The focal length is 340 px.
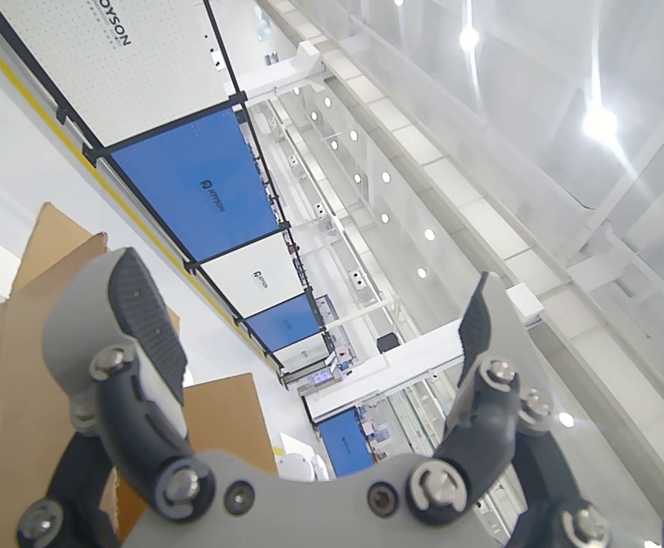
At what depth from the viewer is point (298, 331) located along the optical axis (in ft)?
16.537

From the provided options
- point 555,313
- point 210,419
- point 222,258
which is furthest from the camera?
point 555,313

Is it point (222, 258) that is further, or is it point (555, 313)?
point (555, 313)

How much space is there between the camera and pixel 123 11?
1.649m

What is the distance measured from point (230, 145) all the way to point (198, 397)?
7.853 ft

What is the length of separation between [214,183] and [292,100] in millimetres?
6352

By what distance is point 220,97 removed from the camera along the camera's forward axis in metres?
2.208

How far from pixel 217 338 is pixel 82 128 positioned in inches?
86.79

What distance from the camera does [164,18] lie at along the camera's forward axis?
1745 millimetres

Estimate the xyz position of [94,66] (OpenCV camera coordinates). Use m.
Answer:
(-1.385, -1.208, 1.789)

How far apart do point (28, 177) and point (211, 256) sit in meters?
1.917

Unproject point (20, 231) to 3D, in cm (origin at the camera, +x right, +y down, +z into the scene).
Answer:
(-134.6, -18.2, 133.8)

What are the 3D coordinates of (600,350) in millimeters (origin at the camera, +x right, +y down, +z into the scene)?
(3358, 970, 4346)

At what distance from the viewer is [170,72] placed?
1969 millimetres

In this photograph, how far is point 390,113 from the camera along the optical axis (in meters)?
6.349

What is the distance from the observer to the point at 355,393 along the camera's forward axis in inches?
220.89

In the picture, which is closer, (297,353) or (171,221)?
(171,221)

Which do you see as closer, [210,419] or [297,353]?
[210,419]

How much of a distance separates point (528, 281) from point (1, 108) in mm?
5588

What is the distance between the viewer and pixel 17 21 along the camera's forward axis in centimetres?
149.0

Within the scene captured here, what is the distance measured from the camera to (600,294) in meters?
4.416

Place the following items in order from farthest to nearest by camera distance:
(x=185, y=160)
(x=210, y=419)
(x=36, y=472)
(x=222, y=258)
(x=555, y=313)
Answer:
(x=555, y=313) → (x=222, y=258) → (x=185, y=160) → (x=210, y=419) → (x=36, y=472)

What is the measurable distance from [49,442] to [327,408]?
588.8cm
